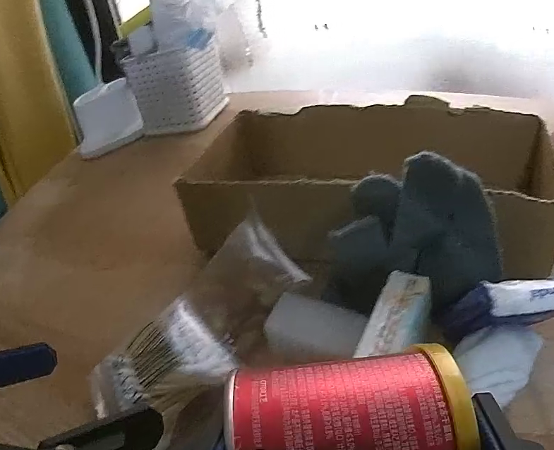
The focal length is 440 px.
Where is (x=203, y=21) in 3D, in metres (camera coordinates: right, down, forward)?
(-0.093, -0.237, 0.465)

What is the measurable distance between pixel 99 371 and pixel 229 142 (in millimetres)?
208

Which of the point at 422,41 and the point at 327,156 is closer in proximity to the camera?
the point at 327,156

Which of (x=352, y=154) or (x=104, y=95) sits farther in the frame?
(x=104, y=95)

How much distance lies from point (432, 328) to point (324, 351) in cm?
5.9

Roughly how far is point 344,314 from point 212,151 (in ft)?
0.595

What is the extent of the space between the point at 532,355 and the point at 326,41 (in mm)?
534

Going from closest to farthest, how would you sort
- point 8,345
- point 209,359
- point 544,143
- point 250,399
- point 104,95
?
point 250,399
point 209,359
point 544,143
point 8,345
point 104,95

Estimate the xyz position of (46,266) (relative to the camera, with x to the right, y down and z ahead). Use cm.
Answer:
(-23.0, 3.3, 38.7)

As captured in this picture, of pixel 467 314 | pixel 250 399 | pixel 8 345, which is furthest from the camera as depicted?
pixel 8 345

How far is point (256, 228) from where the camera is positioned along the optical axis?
25.9 cm

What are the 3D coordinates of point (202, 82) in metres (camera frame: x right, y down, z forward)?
(-0.097, -0.178, 0.522)

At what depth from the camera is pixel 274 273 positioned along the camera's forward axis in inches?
9.51

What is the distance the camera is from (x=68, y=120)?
22.91 inches

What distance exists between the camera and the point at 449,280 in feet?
0.711

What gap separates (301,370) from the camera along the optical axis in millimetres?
107

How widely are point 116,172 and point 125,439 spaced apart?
411mm

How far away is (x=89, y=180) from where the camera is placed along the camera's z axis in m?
0.508

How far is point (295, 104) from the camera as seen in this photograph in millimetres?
541

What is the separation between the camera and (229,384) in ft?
0.342

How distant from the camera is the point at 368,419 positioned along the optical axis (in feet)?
0.292

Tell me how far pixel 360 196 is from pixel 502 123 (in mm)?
153
